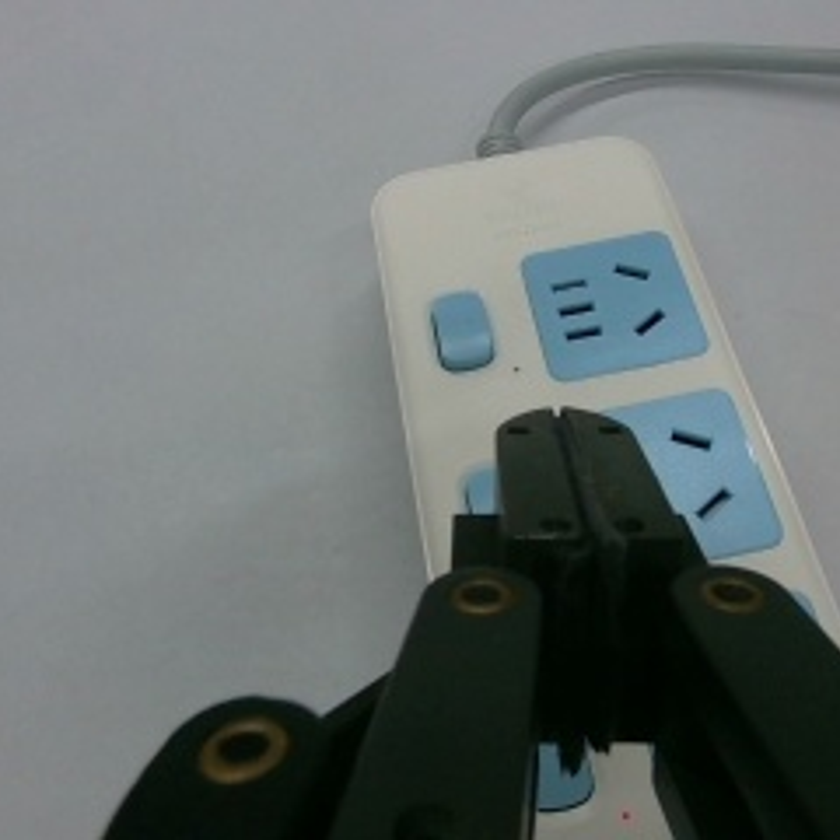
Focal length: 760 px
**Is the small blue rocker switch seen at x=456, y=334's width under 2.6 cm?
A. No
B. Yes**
B. Yes

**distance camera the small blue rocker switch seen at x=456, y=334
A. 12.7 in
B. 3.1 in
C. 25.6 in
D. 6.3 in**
D. 6.3 in

